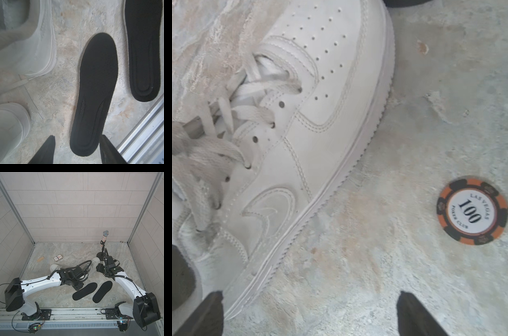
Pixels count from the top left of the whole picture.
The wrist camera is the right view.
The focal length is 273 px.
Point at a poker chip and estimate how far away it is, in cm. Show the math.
Position in the image: (472, 212)
Edges: (460, 241), (484, 180)
Size in pixels = sqrt((484 - 460)^2 + (241 - 180)^2) = 66 px
Physical size: about 4.0 cm
Distance = focal length * physical size / size in pixels = 273 * 4.0 / 66 = 16.5 cm
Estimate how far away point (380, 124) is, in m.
0.209
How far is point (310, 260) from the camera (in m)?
0.224
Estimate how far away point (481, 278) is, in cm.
17.3
